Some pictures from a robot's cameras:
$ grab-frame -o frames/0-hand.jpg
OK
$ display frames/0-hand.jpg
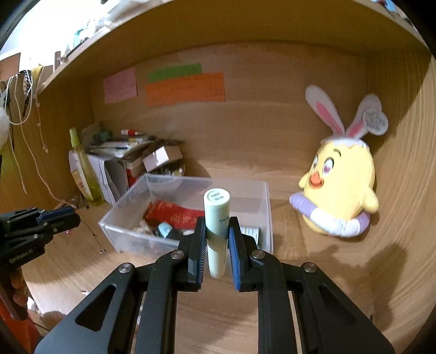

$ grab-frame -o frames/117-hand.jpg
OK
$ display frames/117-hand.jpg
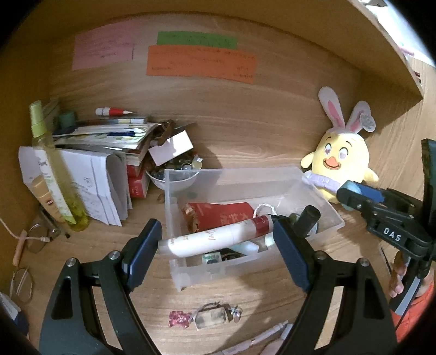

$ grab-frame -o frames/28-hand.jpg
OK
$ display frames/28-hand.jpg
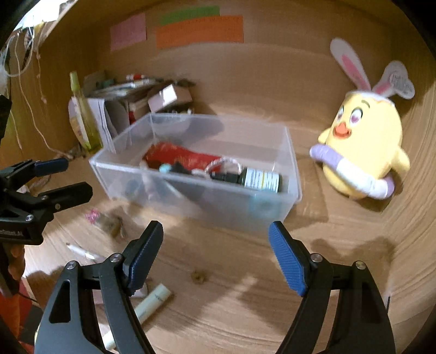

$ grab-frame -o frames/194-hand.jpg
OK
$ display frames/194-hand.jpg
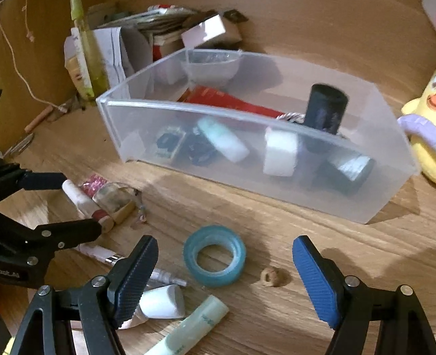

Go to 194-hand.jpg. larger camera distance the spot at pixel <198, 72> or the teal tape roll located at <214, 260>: The spot at pixel <198, 72>
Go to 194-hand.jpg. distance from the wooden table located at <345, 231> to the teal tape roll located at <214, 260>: 10.9 centimetres
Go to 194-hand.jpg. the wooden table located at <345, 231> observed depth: 14.4 centimetres
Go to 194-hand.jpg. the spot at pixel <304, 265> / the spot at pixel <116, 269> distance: 8.9 centimetres
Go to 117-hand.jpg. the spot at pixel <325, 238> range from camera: 21.0 centimetres
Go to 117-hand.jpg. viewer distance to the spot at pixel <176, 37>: 21.8 centimetres
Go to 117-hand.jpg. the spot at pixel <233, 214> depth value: 28.4 centimetres
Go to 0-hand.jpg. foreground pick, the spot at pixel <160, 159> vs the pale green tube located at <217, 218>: The pale green tube located at <217, 218>
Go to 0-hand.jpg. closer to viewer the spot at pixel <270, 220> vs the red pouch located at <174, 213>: The spot at pixel <270, 220>
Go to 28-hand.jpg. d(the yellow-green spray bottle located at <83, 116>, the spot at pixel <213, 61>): 31.8 centimetres
